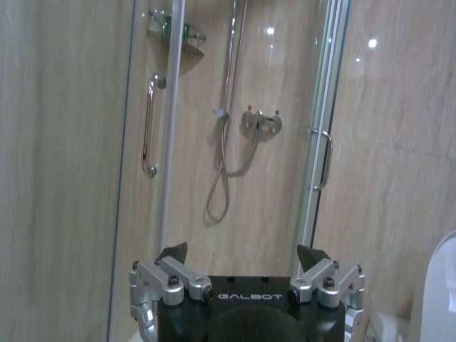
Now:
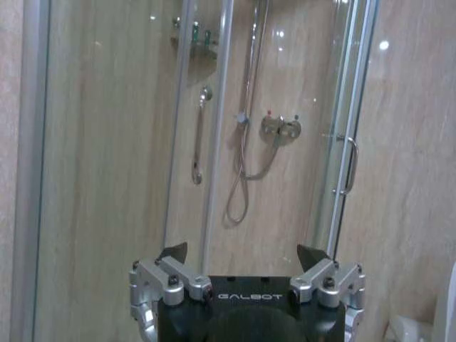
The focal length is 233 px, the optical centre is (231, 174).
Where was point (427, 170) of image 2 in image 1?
[407, 166]
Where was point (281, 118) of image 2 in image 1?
[261, 113]
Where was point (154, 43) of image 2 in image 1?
[127, 36]
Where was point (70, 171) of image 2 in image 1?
[27, 166]
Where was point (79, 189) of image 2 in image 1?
[39, 186]
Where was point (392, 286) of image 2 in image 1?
[373, 283]
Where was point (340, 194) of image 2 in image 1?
[314, 189]
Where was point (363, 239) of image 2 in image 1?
[343, 236]
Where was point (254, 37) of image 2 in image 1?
[233, 31]
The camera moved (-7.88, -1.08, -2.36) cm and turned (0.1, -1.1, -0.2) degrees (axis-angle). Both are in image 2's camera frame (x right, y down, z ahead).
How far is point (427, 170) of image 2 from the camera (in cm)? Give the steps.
Match in image 1: (407, 166)
Lens distortion: small
With the camera's turn undone = (407, 166) rotated by (-0.1, 1.1, 0.2) degrees = (414, 167)
Shift in x = 414 - 427 = -13 px
Pixels from centre = 414 - 231 = 183 px
Depth = (focal length * move right - pixels from centre * move ahead) / shift = (233 * (-7.88) - 183 * (-2.36)) / (-13) = (-1836.04 - (-431.88)) / (-13) = -1404.16 / (-13) = 108.0 cm
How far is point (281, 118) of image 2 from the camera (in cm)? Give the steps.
Match in image 1: (261, 113)
Lens distortion: small, but non-square pixels can throw off triangulation
Depth: about 115.8 cm
